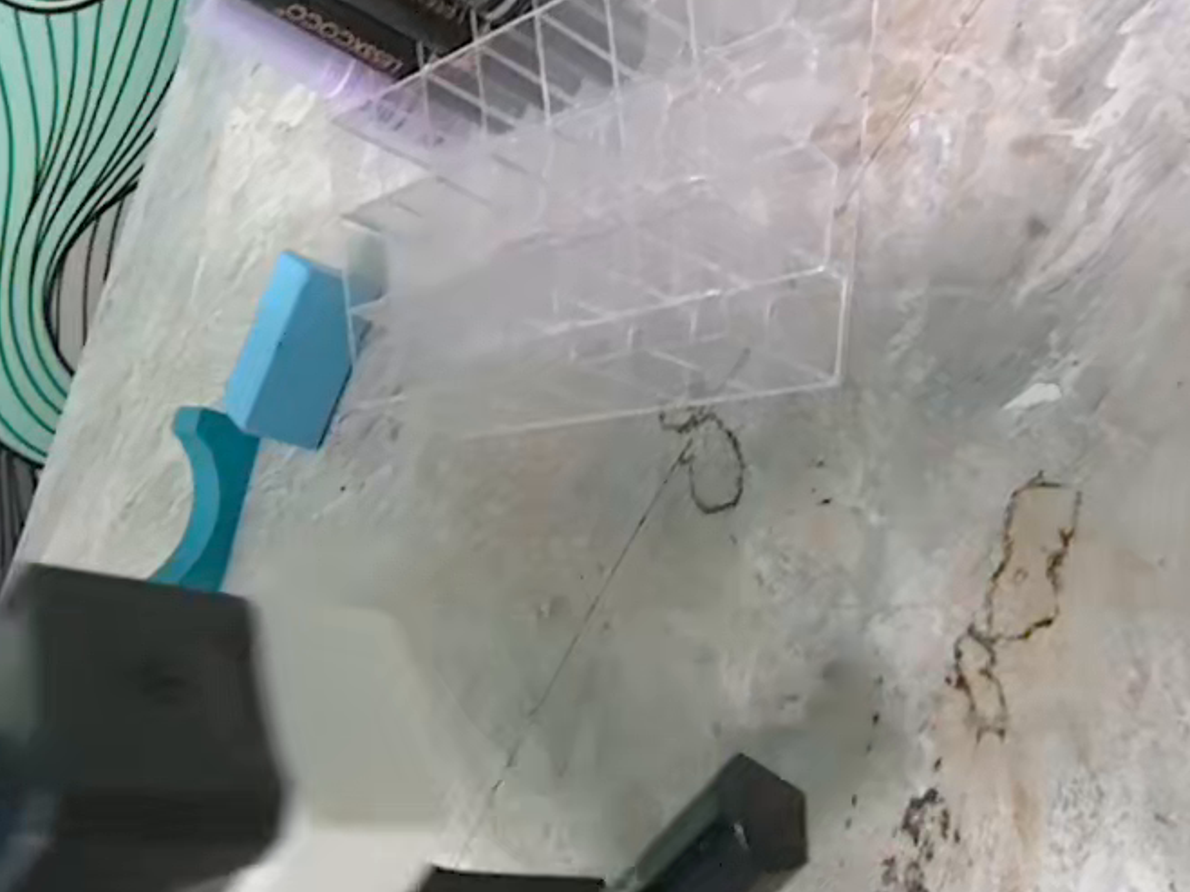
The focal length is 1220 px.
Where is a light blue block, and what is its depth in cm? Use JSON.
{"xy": [295, 355], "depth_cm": 40.0}
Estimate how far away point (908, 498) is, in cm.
23.3
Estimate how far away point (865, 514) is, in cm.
23.9
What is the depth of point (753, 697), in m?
0.251
